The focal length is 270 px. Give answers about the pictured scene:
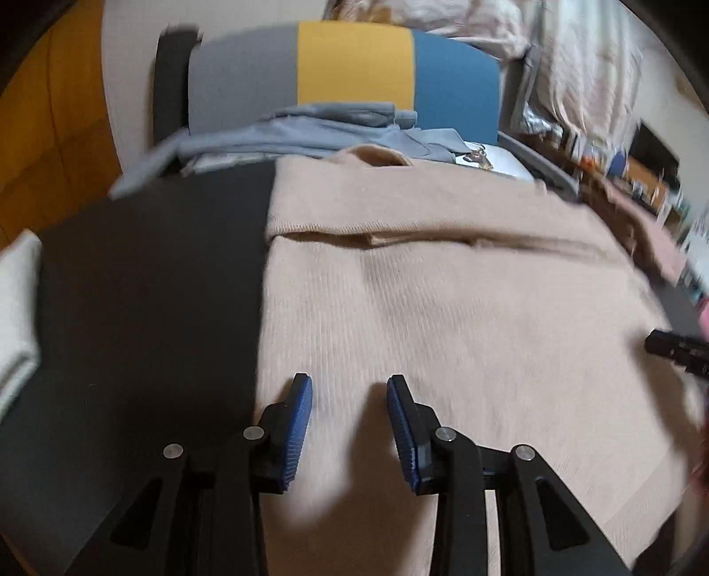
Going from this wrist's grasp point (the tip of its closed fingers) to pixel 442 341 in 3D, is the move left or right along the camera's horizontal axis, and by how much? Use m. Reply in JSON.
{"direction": "right", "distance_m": 0.052}

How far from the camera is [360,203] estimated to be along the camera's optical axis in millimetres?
210

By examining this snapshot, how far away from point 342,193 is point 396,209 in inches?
2.03

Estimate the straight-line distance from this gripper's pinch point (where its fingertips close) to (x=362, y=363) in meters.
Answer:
0.011

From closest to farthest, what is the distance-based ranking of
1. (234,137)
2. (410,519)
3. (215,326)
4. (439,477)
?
1. (439,477)
2. (410,519)
3. (215,326)
4. (234,137)

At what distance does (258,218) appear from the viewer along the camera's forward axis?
0.229 metres

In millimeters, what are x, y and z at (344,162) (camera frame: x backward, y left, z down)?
(-275, 4, -166)

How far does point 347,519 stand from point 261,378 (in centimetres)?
7.8

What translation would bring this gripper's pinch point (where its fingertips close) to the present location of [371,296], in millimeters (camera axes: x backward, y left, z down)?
(-33, -14, -43)

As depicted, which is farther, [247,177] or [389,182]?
[247,177]

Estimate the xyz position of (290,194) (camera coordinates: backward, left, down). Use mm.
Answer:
(-216, 50, -99)

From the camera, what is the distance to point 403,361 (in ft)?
0.448

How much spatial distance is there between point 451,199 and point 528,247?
86 millimetres

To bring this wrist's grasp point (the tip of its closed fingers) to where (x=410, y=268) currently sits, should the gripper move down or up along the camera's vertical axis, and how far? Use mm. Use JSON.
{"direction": "up", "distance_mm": 63}

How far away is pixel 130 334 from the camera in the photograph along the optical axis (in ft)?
0.471

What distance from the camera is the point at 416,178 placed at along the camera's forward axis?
24.1 cm

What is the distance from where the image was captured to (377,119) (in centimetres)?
63.9

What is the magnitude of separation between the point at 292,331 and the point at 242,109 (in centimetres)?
87.9

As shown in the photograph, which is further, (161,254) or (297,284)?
(161,254)

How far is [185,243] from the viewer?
0.207 meters

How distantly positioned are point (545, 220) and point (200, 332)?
32.1cm

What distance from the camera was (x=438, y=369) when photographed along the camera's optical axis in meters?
0.134

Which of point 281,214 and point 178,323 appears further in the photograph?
point 281,214

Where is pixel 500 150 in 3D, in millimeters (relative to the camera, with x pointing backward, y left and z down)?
(-730, -536, -561)

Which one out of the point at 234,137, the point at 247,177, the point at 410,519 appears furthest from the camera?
the point at 234,137

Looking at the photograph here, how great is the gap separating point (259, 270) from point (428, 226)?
12.7 cm

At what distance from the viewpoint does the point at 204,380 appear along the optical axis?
12.9 cm
